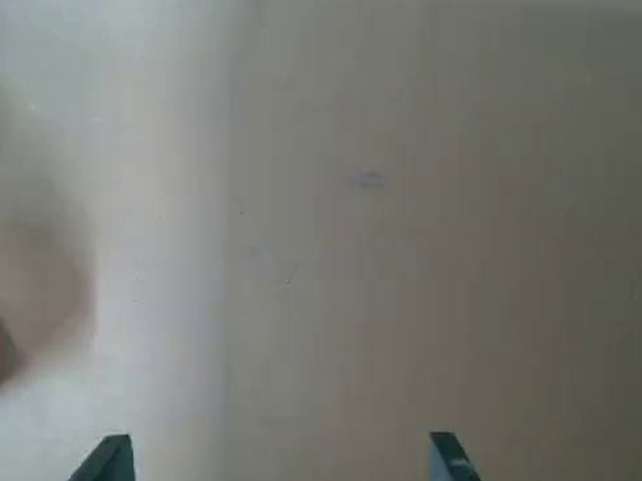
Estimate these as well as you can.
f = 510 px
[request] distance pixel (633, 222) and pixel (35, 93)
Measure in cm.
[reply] Somewhere around 75.2 centimetres.
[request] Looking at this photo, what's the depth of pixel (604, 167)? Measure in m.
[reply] About 0.606 metres from the camera.
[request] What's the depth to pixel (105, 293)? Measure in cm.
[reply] Depth: 63.2 centimetres.
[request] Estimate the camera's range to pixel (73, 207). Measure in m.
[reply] About 0.635 metres.
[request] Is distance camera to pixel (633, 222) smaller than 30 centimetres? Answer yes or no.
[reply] no
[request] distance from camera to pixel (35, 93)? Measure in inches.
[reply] It's 25.2 inches away.
